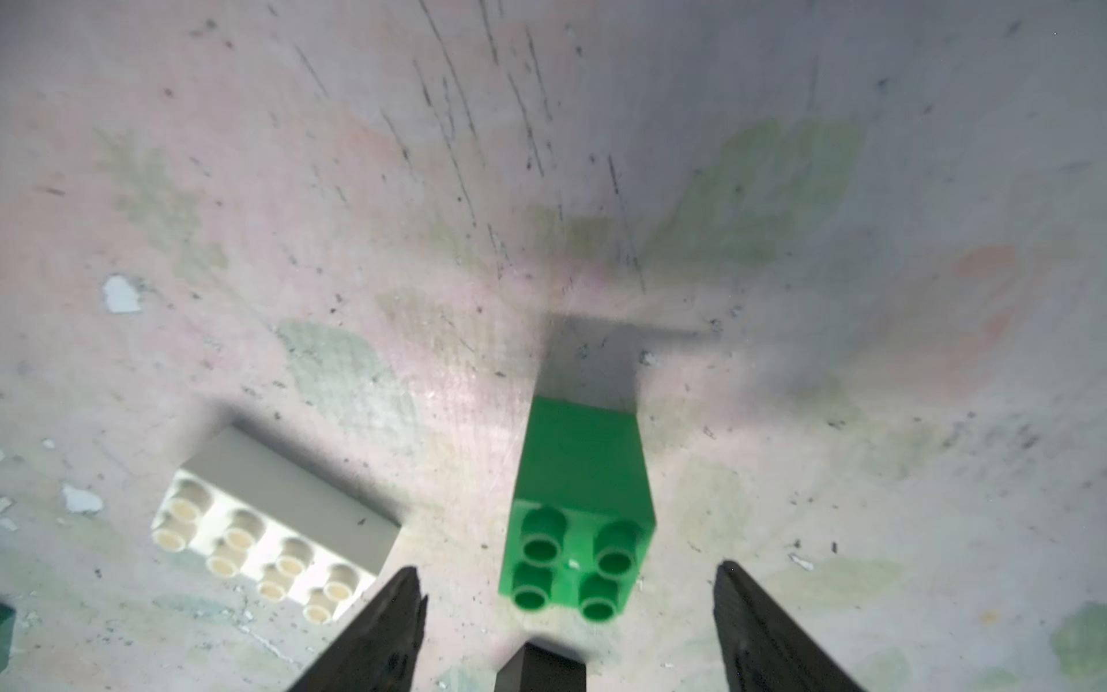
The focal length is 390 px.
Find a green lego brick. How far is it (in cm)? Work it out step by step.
Pixel: (582, 522)
Edges: (513, 499), (655, 526)
Apparent size = √((655 − 513)² + (526 − 499)²) = 145 px
Real size ≈ 3.1 cm
Distance = focal length × real size ÷ apparent size = 390 × 3.1 ÷ 145 = 8.3 cm
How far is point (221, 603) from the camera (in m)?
0.17
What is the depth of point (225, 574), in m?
0.12
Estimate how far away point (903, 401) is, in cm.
11.0
